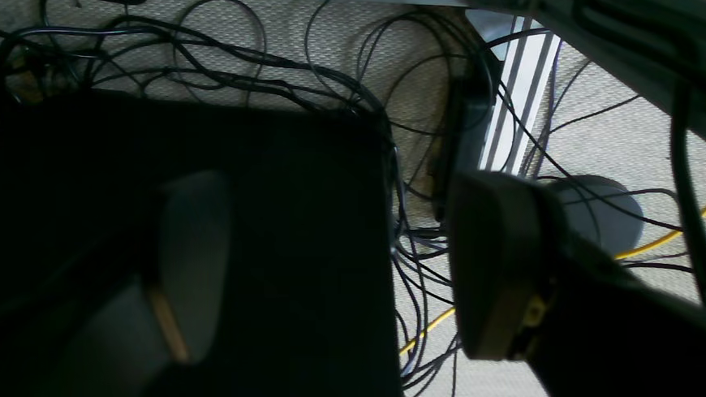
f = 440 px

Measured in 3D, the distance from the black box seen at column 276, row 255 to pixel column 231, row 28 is 37cm.
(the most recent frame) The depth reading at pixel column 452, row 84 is 62cm.
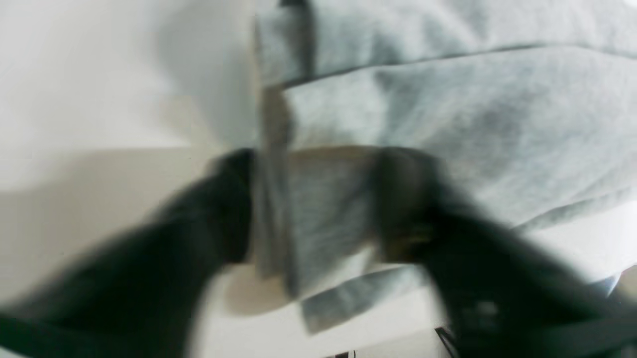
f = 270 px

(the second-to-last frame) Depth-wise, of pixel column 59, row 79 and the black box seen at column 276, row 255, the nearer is the black box seen at column 276, row 255.
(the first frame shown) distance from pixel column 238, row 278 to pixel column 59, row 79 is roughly 49cm
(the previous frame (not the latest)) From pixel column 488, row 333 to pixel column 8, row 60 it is 76cm.
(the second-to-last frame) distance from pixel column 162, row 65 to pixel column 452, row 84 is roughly 41cm
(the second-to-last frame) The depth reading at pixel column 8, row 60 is 61cm.
